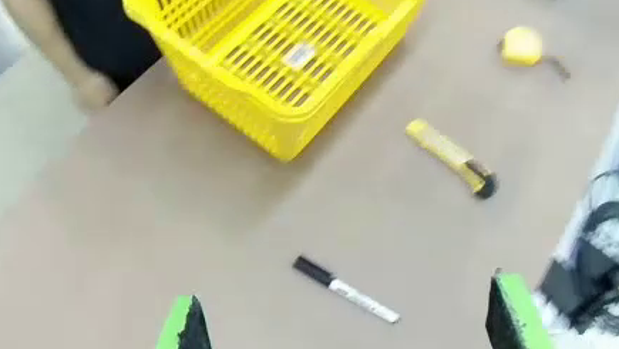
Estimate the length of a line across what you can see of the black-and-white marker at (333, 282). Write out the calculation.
True size: about 13.5 cm
Edge pixels: (297, 261), (395, 320)
Size in the image = sqrt((395 - 297)^2 + (320 - 261)^2) = 114 px
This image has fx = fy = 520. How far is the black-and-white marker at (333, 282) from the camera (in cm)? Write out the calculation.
Depth = focal length * true size / size in the image = 520 * 13.5 / 114 = 61.6 cm
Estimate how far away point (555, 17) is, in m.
0.80
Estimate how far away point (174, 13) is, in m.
0.60
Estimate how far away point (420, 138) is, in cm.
67.7
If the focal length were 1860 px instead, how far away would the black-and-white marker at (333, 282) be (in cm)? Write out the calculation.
Depth = focal length * true size / size in the image = 1860 * 13.5 / 114 = 220.3 cm
